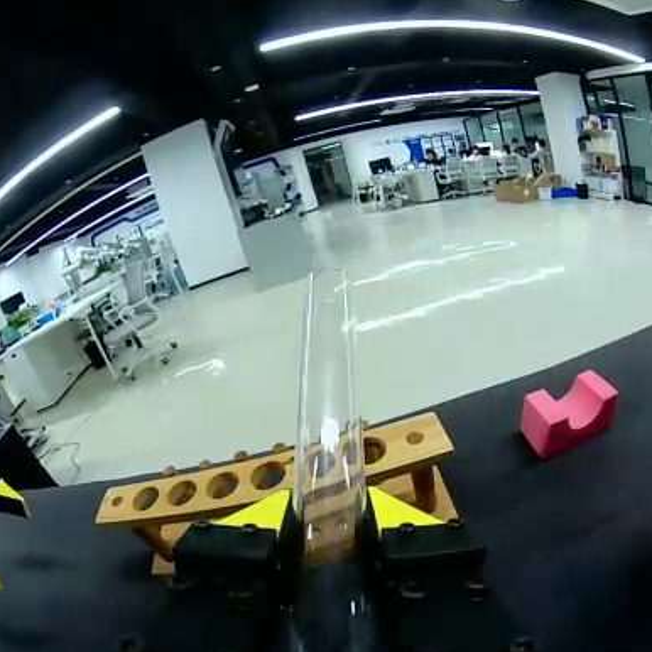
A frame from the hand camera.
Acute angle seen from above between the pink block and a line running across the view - 5°
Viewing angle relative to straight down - 66°
